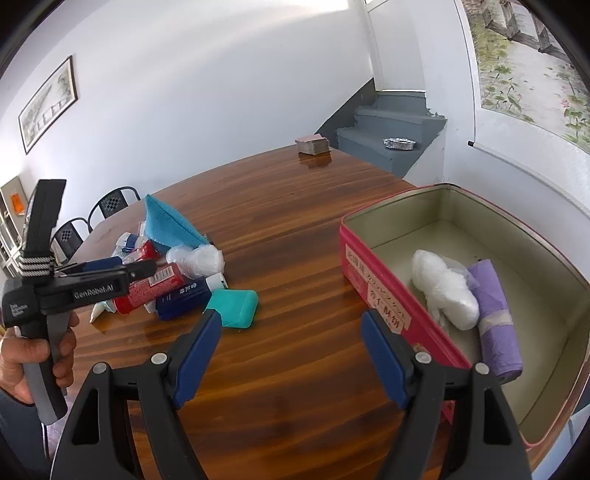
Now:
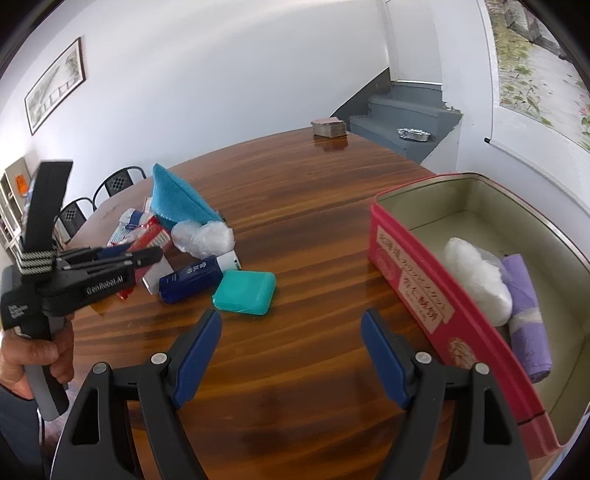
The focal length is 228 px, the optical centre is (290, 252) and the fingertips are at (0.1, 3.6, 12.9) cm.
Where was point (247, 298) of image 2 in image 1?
[232, 314]
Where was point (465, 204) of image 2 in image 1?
[438, 213]
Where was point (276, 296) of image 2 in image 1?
[258, 311]
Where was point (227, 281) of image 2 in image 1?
[215, 300]
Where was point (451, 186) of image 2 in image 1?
[422, 198]
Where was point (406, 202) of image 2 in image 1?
[377, 218]
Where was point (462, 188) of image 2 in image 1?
[434, 198]
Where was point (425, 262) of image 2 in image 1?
[384, 276]
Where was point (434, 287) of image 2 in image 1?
[393, 298]
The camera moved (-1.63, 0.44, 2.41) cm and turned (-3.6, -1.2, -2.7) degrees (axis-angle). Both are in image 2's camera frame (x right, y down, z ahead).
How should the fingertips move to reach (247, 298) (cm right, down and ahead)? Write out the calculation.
In image 1: (232, 314)
Lens distortion: too large to triangulate
Depth by eye ≈ 17.9 cm
Right of the camera ≈ -3.5 cm
Down from the camera ≈ 3.7 cm
Offset = (right, down, depth) − fingertips = (-3.5, 3.7, 17.9) − (0.1, 3.6, 12.9) = (-3.6, 0.1, 5.0) cm
Between the fingers? no
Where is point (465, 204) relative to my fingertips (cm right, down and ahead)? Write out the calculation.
In image 1: (438, 213)
Lens distortion: too large to triangulate
Depth by eye ≈ 22.2 cm
Right of the camera ≈ 22.4 cm
Down from the camera ≈ -6.2 cm
Offset = (right, down, depth) − fingertips = (22.4, -6.2, 22.2) − (0.1, 3.6, 12.9) = (22.3, -9.8, 9.3) cm
Between the fingers? no
